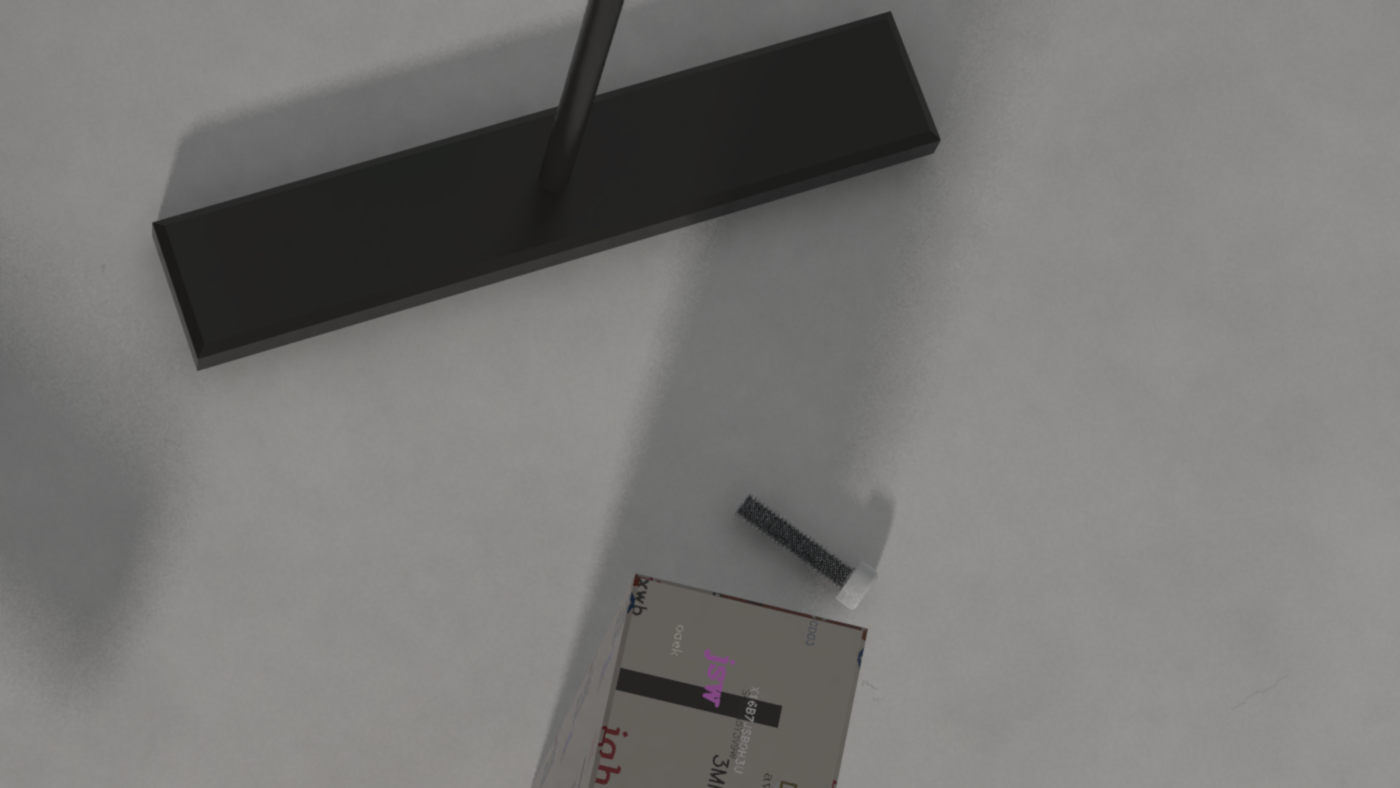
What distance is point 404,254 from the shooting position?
788 mm

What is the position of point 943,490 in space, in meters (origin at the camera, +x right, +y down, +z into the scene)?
(0.050, 0.020, 0.802)

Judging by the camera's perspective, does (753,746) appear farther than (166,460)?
No

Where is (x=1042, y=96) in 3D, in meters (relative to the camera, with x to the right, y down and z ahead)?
(0.072, -0.063, 0.830)

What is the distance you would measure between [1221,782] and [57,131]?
0.885ft

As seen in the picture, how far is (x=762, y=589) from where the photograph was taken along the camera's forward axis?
0.791 m

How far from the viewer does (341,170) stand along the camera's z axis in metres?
0.793

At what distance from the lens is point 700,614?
606mm

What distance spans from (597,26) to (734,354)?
0.366ft

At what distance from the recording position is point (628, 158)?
2.627ft

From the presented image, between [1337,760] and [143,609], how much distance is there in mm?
242

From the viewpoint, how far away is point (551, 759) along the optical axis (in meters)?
0.720

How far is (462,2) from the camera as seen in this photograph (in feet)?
2.686

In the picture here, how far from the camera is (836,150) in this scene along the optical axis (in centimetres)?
80.7

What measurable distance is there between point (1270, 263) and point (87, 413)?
248 millimetres

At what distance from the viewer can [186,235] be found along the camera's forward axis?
0.783 m

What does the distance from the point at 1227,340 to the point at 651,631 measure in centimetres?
25.0

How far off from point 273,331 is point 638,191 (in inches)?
3.14

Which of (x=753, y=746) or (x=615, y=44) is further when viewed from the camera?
(x=615, y=44)

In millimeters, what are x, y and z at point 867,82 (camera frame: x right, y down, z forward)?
(35, -64, 813)
